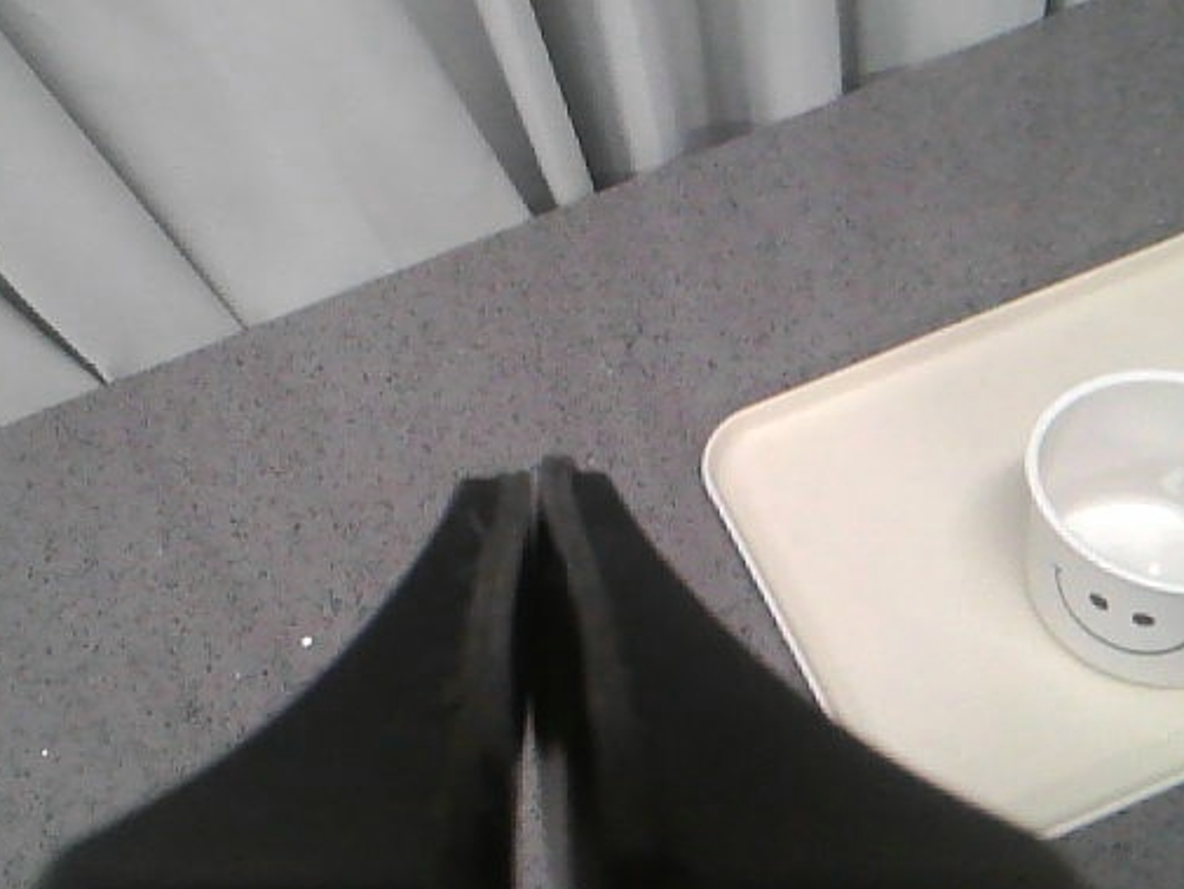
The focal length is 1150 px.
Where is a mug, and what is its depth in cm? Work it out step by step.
Pixel: (1152, 465)
Edge pixels: (1152, 371), (1152, 683)
Span in pixels = 683 - 371 = 312 px
Real span ≈ 11.7 cm
Distance = focal length * real span / span in pixels = 1150 * 11.7 / 312 = 43.1 cm
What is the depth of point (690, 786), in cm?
6.5
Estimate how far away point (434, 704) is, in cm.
7.5
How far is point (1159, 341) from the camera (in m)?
0.543
